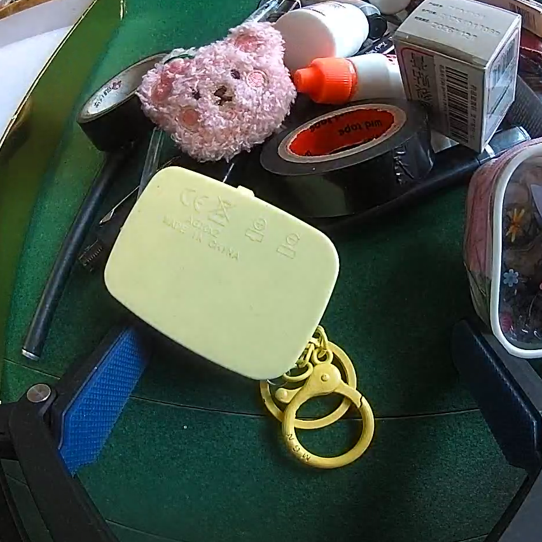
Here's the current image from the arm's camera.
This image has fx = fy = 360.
Find the true width of the pale yellow case at (226, 274).
1: 4.2 centimetres 2: 9.0 centimetres 3: 0.9 centimetres 4: 2.0 centimetres
-> 1
Kindly provide the distance between the black tape roll at (343, 161) and the pink plush bear at (220, 98).
1: 4.7 centimetres 2: 21.3 centimetres 3: 10.0 centimetres 4: 2.2 centimetres
-> 1
